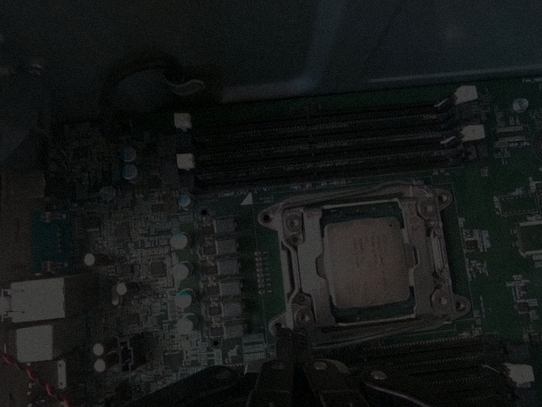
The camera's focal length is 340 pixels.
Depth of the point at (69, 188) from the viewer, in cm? approx. 17.0 cm
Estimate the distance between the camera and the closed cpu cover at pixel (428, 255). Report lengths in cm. approx. 16.7 cm
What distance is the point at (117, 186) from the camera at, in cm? approx. 17.6 cm
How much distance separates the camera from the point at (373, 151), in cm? approx. 17.6 cm
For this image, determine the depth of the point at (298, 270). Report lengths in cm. approx. 16.7 cm
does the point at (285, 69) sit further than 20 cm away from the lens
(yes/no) no
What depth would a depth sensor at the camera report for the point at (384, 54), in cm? approx. 15.3 cm
